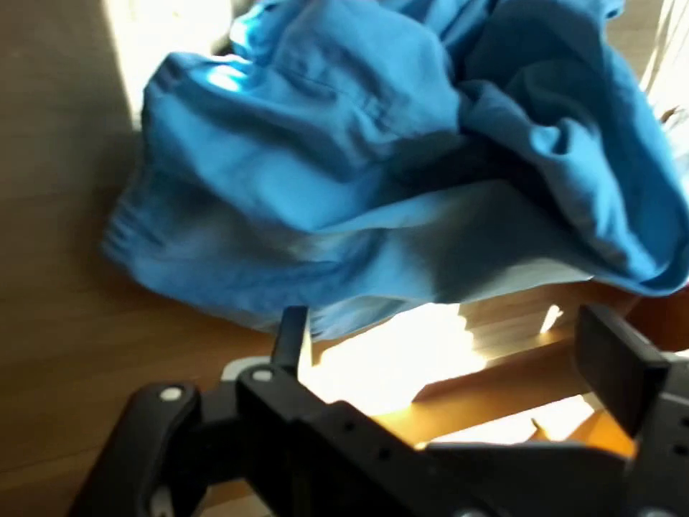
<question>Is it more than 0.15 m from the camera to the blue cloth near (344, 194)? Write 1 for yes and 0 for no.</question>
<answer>1</answer>
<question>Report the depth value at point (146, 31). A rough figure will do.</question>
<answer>It's roughly 0.30 m from the lens.</answer>
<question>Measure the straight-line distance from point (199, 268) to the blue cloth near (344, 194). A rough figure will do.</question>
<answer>Estimated: 0.11 m.</answer>
